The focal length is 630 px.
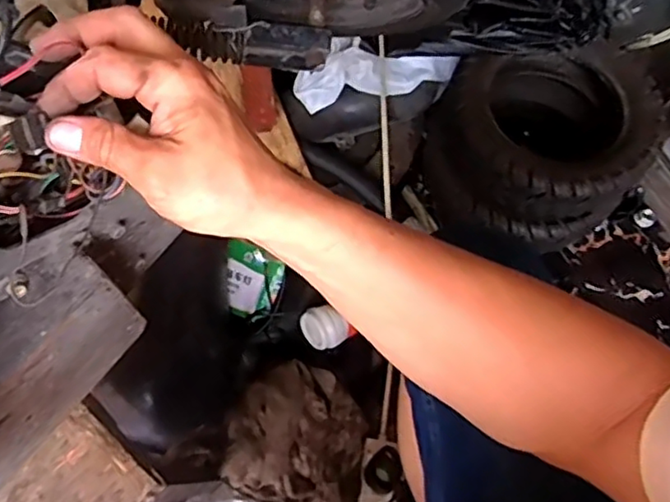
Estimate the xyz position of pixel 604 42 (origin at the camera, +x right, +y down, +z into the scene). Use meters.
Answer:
(0.341, -0.268, 0.833)

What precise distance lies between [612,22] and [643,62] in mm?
63

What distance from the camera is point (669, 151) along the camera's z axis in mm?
983

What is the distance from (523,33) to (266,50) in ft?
1.25

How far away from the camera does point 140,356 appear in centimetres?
66.1

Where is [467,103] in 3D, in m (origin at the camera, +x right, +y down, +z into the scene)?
(0.160, -0.183, 0.787)

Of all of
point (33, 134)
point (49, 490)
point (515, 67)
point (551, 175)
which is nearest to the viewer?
point (33, 134)

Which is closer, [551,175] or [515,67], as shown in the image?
[551,175]

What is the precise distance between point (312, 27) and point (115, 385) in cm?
41.3

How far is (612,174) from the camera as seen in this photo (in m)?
0.76

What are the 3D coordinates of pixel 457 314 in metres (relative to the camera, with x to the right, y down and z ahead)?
(0.068, 0.035, 0.367)

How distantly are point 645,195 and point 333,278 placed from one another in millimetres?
754

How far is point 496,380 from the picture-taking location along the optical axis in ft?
1.24

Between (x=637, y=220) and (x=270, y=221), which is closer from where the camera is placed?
(x=270, y=221)

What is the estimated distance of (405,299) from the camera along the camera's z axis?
36.3cm

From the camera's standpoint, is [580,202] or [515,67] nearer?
[580,202]

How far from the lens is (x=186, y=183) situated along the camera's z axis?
31.4cm

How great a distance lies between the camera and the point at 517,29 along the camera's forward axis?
0.76 m

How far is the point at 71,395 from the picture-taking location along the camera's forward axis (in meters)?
0.42

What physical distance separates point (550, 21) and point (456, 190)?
22.8cm

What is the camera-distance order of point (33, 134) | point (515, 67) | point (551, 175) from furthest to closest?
point (515, 67)
point (551, 175)
point (33, 134)

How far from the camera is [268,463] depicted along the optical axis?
0.79 metres

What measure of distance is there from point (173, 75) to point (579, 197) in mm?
585
